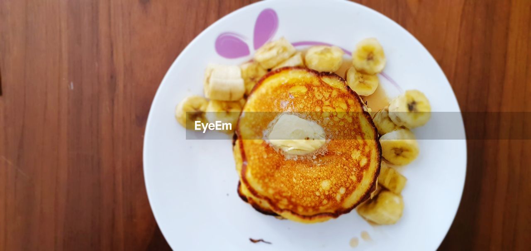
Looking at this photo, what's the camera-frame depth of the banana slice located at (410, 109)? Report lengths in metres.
The banana slice located at (410, 109) sits about 0.332m away.
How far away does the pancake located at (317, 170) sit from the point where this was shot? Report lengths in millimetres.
Approximately 287mm.
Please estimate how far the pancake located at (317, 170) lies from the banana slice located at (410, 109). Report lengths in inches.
The distance is about 4.2in.
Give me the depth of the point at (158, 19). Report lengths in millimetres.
Around 392mm.
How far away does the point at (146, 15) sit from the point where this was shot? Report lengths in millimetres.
Approximately 393mm.
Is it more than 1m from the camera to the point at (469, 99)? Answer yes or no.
no
